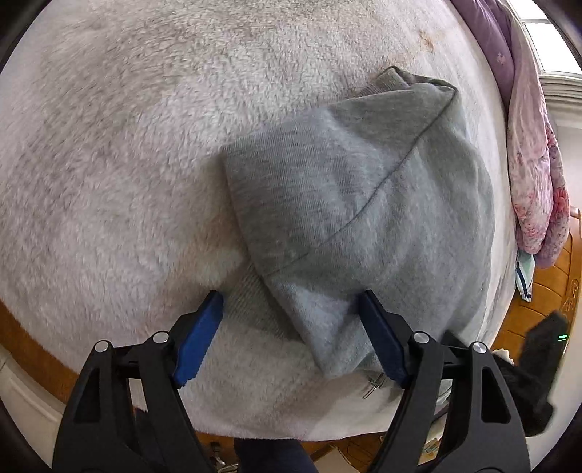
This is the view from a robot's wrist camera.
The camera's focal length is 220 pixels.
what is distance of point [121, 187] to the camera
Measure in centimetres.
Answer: 9.1 centimetres
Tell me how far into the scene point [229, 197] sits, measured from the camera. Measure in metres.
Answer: 0.118 metres
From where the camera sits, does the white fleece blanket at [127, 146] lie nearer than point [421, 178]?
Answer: yes
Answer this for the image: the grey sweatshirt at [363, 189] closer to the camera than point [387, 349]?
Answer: no
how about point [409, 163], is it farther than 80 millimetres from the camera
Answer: yes
